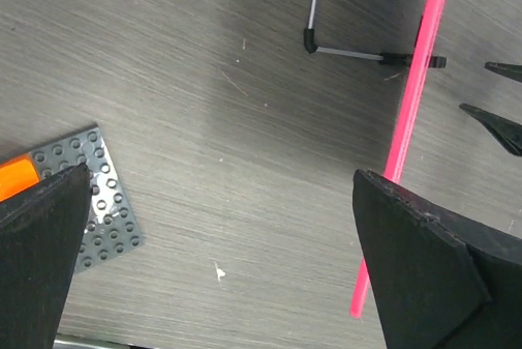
Q1. Tell me the sideways offset of the grey studded baseplate relative to the end effector. In centimetres, please.
A1. I'd say 10.6 cm to the left.

Q2. How far in the gripper's pointing direction does the grey studded baseplate lie beyond the fingertips (centimetres)?
A2. Around 10.7 cm forward.

